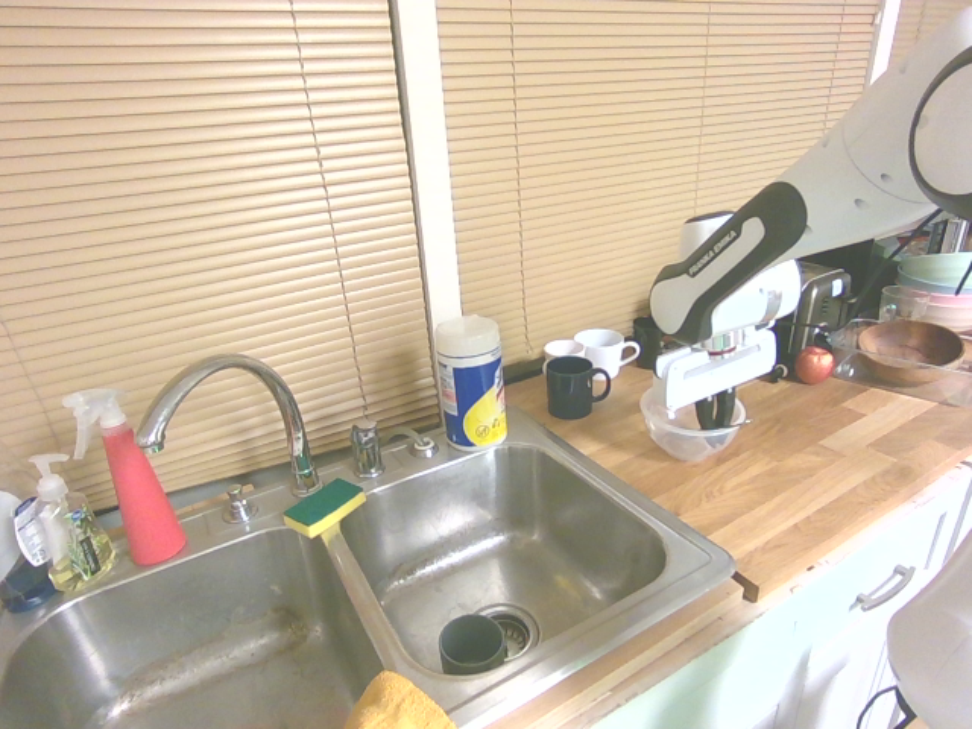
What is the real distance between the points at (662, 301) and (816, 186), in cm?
21.6
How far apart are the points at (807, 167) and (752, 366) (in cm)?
40.2
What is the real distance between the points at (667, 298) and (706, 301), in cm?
5.6
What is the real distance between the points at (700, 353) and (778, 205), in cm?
32.0
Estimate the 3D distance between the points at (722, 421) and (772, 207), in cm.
43.8
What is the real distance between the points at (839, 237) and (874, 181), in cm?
6.2
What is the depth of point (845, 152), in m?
0.494
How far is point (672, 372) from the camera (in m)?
0.820
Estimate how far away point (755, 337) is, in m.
0.845
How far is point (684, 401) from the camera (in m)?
0.843
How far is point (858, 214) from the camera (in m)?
0.507
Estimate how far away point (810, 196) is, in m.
0.523
